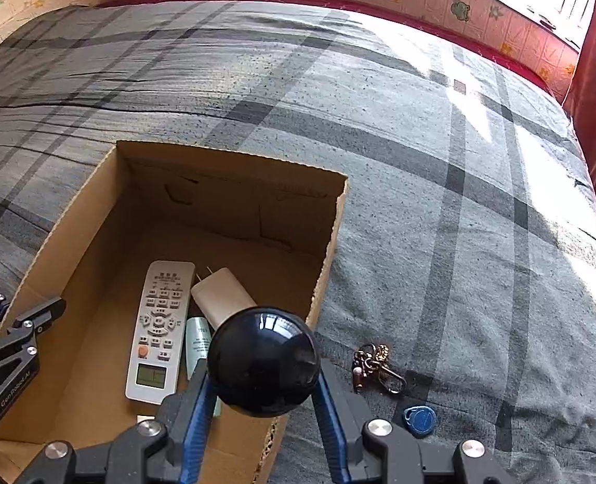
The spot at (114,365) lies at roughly 24.7 cm from the camera.
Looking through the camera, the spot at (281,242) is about 31.9 cm away.
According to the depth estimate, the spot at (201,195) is 29.4 cm from the camera.
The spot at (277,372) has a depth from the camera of 9.1 cm.
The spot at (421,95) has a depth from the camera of 51.2 cm.
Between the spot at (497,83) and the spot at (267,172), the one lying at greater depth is the spot at (497,83).
